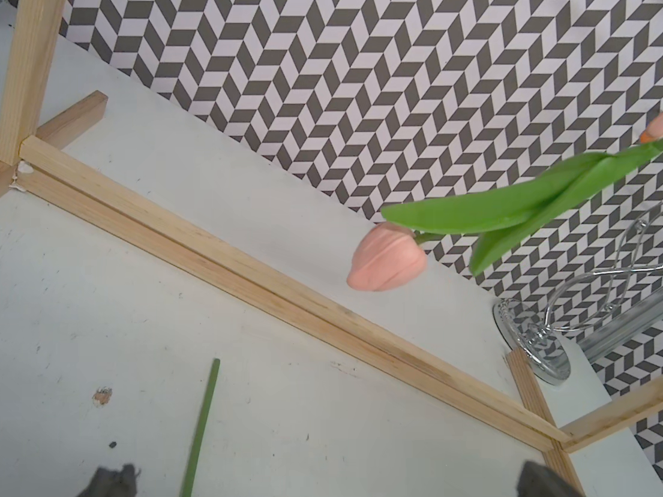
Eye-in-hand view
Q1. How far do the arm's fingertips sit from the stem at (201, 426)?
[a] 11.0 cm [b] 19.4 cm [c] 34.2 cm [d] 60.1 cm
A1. [b] 19.4 cm

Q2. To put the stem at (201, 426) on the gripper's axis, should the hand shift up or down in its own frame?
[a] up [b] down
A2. [b] down

